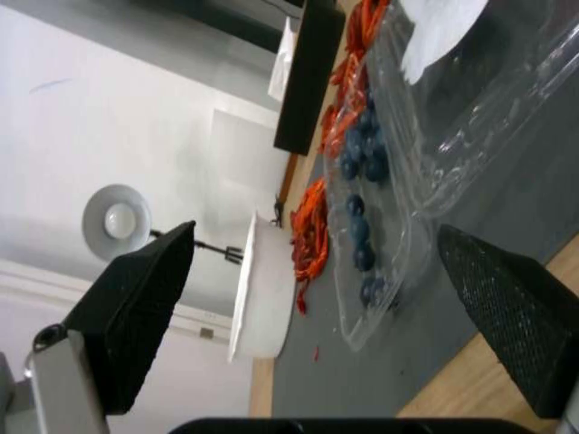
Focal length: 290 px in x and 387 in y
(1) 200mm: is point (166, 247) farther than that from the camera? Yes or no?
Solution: no
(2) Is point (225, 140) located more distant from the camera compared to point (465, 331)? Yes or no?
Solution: yes
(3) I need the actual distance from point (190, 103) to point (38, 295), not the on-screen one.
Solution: I'd say 705mm.
